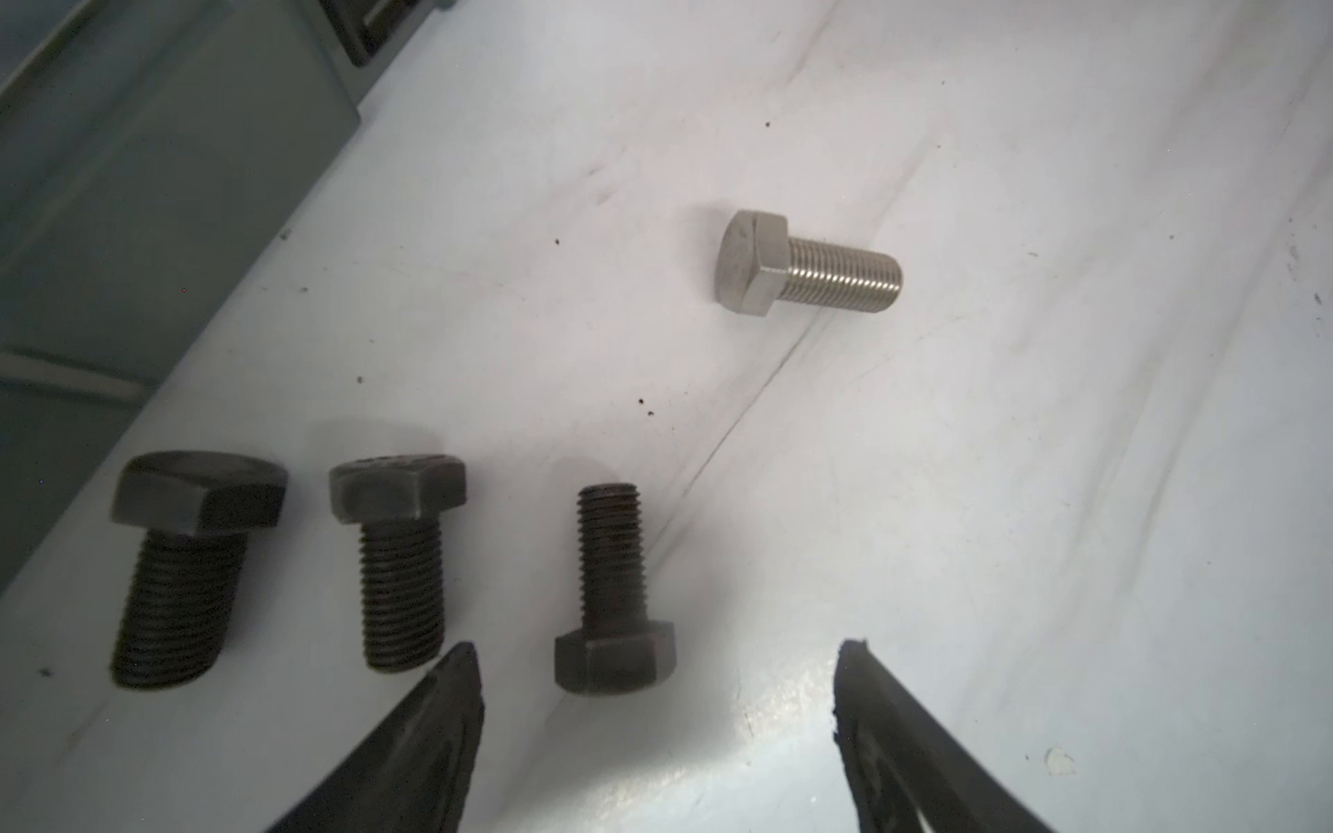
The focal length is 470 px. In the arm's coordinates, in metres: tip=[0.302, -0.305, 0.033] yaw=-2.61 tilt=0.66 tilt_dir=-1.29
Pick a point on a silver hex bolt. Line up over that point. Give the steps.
Silver hex bolt: pixel (808, 266)
Going straight down, the gripper lands at: (654, 670)
Offset right in the picture ≈ 0.041 m
Offset up in the picture ≈ 0.087 m
Picture right, in the arm's axes = (cos(yaw), sin(yaw)) = (cos(-2.61), sin(-2.61)) = (-0.862, -0.507)
Picture up, in the arm's axes = (-sin(yaw), cos(yaw)) = (0.507, -0.862)
Move = offset right · picture right + offset up · picture up = 0.041 · (-0.862, -0.507) + 0.087 · (0.507, -0.862) = (0.009, -0.096) m
New position = tip + move = (0.302, -0.305) + (0.009, -0.096) = (0.311, -0.401) m
Distance to move = √(0.009² + (-0.096)²) = 0.096 m
Lined up before moving (within 0.02 m)? 0.096 ≥ 0.02, so no
